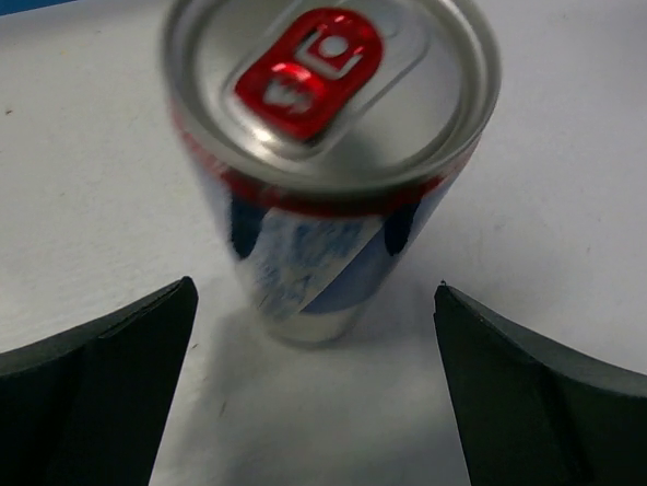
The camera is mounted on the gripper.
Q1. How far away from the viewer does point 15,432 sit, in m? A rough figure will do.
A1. The camera is 0.07 metres from point 15,432.

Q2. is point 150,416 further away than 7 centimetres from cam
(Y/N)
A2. Y

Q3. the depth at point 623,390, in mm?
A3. Estimated at 62 millimetres.

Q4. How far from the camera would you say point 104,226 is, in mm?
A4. Roughly 191 millimetres from the viewpoint.

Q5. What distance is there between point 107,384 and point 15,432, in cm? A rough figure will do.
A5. Around 3 centimetres, point to point.

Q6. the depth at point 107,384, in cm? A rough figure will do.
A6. The camera is 9 centimetres from point 107,384.

